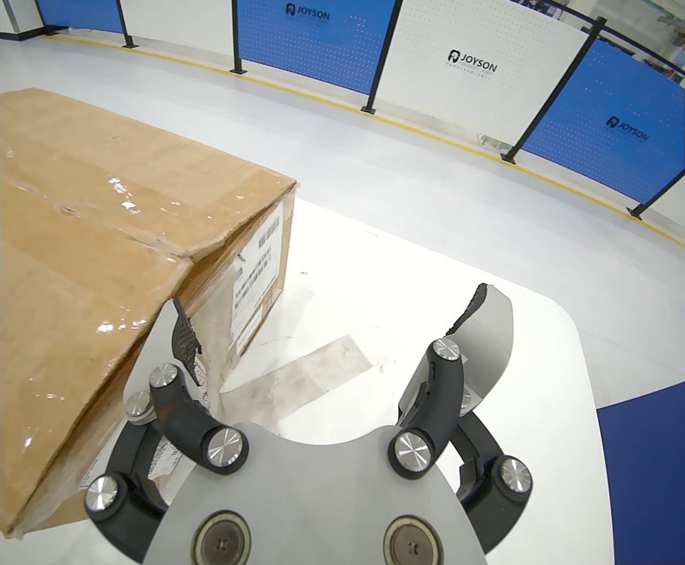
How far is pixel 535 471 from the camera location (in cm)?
26.7

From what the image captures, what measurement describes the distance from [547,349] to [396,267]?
26.1cm

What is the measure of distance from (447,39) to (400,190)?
4.664ft

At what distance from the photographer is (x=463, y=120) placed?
2279 millimetres

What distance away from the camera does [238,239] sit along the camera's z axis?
0.18m

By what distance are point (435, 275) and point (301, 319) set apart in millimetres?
230

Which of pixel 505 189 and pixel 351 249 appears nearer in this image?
pixel 351 249

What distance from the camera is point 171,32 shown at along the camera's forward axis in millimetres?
2460

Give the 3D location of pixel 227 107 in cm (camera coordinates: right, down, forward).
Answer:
(-79.6, -132.4, 199.0)

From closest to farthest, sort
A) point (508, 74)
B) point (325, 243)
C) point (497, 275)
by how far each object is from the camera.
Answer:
point (325, 243) < point (497, 275) < point (508, 74)

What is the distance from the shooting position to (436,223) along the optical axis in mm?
1570

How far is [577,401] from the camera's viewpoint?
32.6 cm

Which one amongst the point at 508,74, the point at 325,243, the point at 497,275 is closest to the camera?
the point at 325,243

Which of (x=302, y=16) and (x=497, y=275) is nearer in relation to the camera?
(x=497, y=275)

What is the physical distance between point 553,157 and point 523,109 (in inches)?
22.26

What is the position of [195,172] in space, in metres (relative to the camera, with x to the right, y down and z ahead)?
(-0.102, -0.079, 0.197)

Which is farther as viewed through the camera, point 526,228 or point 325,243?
point 526,228

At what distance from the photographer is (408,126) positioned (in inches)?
94.04

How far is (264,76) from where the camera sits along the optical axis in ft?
8.27

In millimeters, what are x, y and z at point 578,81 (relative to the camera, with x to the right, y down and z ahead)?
(2022, -1556, 1785)

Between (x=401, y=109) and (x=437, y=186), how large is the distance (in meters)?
1.10

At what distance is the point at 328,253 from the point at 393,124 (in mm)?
2489

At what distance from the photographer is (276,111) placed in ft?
6.86
